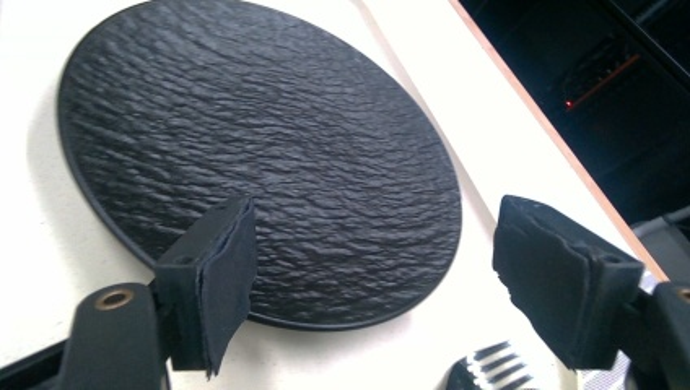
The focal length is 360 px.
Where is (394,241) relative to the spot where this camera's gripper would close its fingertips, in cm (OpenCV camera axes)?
(1.7, 1.8, 7.1)

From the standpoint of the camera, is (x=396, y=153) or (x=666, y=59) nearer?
(x=396, y=153)

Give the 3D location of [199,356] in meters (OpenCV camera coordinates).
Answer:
(-0.027, 0.031, 0.066)

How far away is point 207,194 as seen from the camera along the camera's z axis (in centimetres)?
15.2

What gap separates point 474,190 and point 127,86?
22.0 cm

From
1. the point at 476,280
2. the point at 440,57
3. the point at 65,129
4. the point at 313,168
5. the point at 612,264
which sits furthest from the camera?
the point at 440,57

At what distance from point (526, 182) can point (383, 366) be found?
241 millimetres

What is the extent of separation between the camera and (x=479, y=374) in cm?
18.3

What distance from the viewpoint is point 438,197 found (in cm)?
21.5

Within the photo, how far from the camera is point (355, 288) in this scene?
0.15m

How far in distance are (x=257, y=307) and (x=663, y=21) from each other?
1.72 metres

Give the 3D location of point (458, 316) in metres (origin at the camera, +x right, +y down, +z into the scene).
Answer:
(0.064, 0.068, 0.198)

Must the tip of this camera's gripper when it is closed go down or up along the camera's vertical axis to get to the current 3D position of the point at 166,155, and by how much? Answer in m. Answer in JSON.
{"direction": "up", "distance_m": 0.024}

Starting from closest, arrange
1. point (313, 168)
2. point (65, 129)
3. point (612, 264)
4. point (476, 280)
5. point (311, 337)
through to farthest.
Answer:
point (612, 264)
point (65, 129)
point (311, 337)
point (313, 168)
point (476, 280)

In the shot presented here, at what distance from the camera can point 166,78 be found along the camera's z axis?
17.4 centimetres

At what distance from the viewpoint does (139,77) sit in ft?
0.54

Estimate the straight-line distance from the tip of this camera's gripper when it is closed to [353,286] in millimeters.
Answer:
54

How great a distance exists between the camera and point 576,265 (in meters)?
0.07

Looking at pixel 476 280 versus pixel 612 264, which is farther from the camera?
pixel 476 280

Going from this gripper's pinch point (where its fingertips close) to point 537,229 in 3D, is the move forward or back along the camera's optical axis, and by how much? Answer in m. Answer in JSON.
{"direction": "back", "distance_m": 0.034}

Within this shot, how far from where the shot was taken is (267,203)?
6.54 inches

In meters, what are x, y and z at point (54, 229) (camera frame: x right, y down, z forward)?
(-0.108, 0.013, 0.131)

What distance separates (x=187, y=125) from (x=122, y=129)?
0.03m

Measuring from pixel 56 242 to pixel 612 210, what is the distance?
545 millimetres

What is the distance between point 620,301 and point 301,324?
9.7 centimetres

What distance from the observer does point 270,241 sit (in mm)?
153
